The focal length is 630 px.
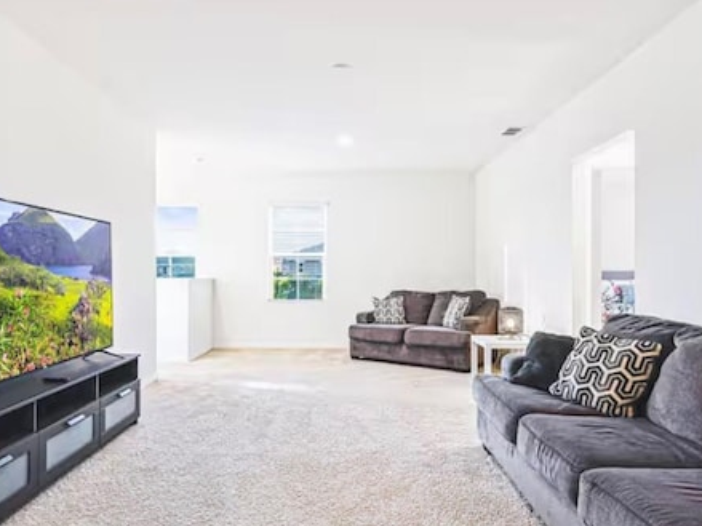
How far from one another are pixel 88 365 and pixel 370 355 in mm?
4230

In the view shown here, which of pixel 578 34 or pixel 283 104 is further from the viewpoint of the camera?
pixel 283 104

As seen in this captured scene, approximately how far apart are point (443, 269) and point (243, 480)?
236 inches

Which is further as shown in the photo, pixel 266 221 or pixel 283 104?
pixel 266 221

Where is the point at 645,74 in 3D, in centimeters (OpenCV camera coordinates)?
(174, -112, 376)

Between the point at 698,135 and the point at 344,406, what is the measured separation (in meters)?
3.12

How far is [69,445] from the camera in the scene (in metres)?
3.37

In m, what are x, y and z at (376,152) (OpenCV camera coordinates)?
(0.29, -1.28, 7.30)

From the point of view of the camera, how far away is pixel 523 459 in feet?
9.47

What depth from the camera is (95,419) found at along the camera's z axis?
146 inches

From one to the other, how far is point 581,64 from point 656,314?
168cm

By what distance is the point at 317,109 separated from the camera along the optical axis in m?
5.29

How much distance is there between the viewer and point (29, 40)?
3654 mm

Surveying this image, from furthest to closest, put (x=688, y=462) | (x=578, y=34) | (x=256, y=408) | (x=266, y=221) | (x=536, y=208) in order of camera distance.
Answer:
(x=266, y=221)
(x=536, y=208)
(x=256, y=408)
(x=578, y=34)
(x=688, y=462)

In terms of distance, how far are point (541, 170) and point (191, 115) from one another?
3.20m

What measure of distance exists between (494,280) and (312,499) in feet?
17.2

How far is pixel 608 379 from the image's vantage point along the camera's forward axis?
297 cm

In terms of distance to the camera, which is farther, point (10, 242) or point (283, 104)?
point (283, 104)

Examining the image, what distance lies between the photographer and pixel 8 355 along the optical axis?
2.93 m

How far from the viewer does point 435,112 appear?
5.44 metres

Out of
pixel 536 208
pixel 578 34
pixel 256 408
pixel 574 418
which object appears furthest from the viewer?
pixel 536 208

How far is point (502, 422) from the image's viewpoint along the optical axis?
320 centimetres

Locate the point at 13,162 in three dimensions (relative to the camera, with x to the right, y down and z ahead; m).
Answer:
(-1.92, -0.57, 3.56)
